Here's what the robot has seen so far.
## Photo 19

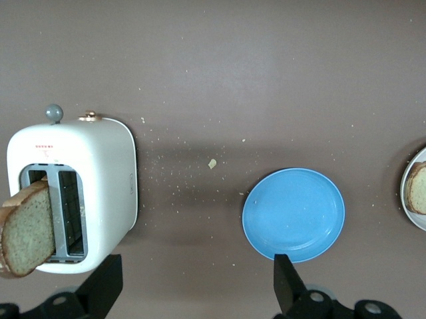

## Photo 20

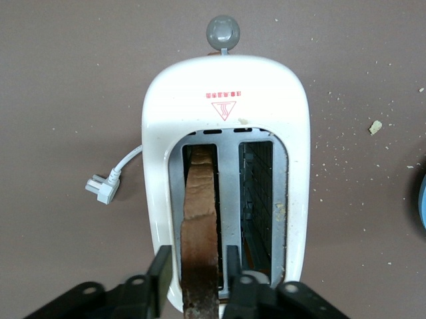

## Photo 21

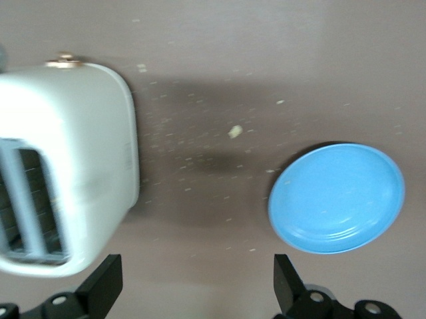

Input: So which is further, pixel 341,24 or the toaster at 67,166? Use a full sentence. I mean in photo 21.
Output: From the camera's viewpoint, the farther of pixel 341,24 and the toaster at 67,166 is pixel 341,24.
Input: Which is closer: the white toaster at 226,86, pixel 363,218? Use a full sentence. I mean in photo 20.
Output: Of the white toaster at 226,86 and pixel 363,218, the one in front from the camera's view is the white toaster at 226,86.
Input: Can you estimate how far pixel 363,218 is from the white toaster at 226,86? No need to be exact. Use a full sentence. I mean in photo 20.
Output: The estimated distance from pixel 363,218 to the white toaster at 226,86 is 33 centimeters.
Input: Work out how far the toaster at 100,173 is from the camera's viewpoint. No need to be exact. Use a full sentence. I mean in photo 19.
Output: From where the picture was taken, the toaster at 100,173 is about 36 centimeters away.
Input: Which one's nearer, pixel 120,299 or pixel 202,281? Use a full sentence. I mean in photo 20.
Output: The nearer to the camera, of pixel 120,299 and pixel 202,281, is pixel 120,299.
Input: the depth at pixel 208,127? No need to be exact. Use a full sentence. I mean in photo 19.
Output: The scene depth at pixel 208,127 is 49 centimeters.
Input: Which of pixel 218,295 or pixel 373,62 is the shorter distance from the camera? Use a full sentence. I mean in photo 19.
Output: Weighing pixel 218,295 against pixel 373,62 for camera distance, the nearer is pixel 373,62.
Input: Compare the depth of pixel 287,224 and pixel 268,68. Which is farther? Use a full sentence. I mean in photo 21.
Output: Of the two, pixel 287,224 and pixel 268,68, the farther is pixel 287,224.
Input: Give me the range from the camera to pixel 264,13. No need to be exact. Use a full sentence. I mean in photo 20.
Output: Pixel 264,13 has a depth from the camera of 31 centimeters.
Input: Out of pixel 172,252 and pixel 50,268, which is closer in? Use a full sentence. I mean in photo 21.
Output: Between pixel 172,252 and pixel 50,268, the one more in the foreground is pixel 50,268.
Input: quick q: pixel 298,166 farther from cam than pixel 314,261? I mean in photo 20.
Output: no
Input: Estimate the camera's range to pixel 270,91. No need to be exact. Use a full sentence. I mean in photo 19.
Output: The depth of pixel 270,91 is 47 centimeters.
